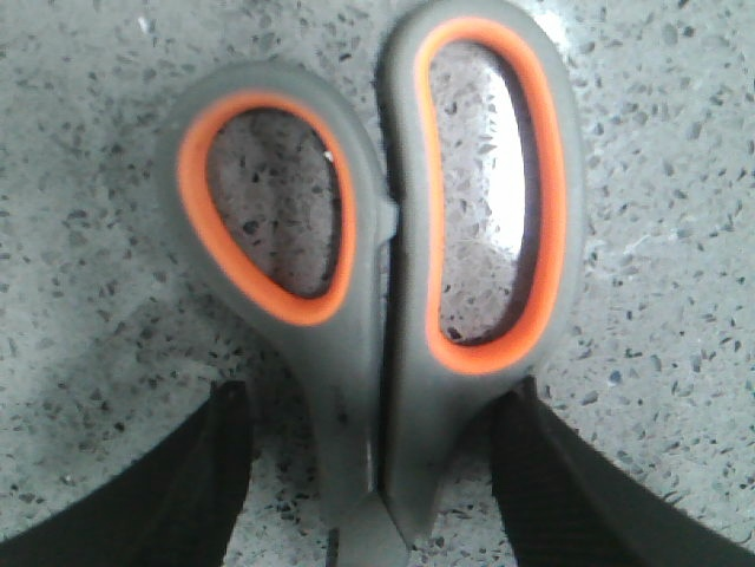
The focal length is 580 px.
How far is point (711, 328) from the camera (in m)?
0.121
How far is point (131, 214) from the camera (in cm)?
11.6
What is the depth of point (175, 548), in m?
0.072
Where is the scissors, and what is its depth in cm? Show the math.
Location: (394, 390)
Endpoints: (268, 339), (581, 184)
Apparent size = sqrt((581 - 268)**2 + (339 - 184)**2) = 349 px
True size ~ 6.6 cm
Distance from the camera = focal length * true size / apparent size = 580 * 6.6 / 349 = 11.0 cm
